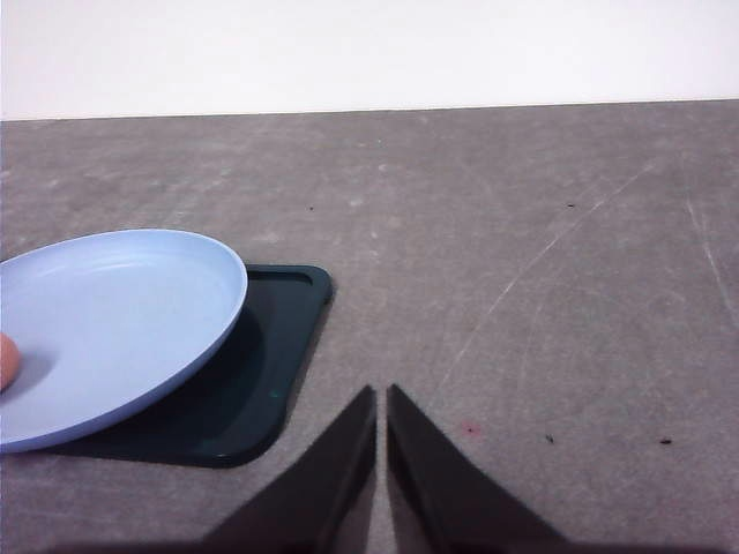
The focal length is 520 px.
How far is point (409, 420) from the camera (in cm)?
10.3
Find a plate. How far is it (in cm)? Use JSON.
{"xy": [113, 316], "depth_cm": 33.3}
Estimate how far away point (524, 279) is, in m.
0.357
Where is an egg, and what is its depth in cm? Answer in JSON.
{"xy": [8, 351], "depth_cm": 27.7}
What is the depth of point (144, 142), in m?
0.638
